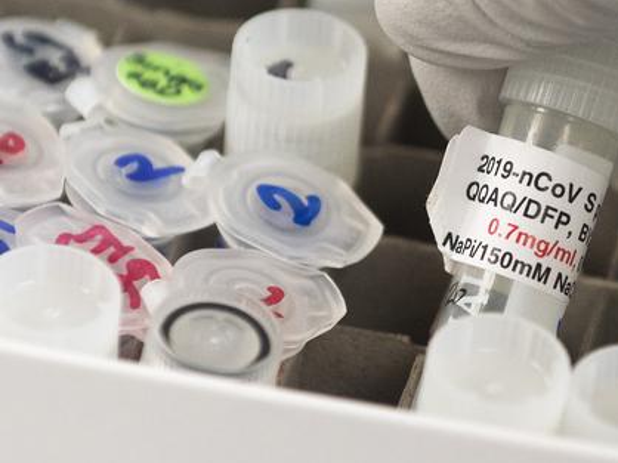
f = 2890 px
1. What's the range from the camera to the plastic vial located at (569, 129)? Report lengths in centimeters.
24.3 centimeters
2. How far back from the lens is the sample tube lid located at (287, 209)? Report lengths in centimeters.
25.5 centimeters
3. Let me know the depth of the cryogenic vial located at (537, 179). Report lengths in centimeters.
23.8 centimeters
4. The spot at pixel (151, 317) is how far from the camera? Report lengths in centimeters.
24.0 centimeters
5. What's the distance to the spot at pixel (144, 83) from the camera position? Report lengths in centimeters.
27.2 centimeters
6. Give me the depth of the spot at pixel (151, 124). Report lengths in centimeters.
26.9 centimeters
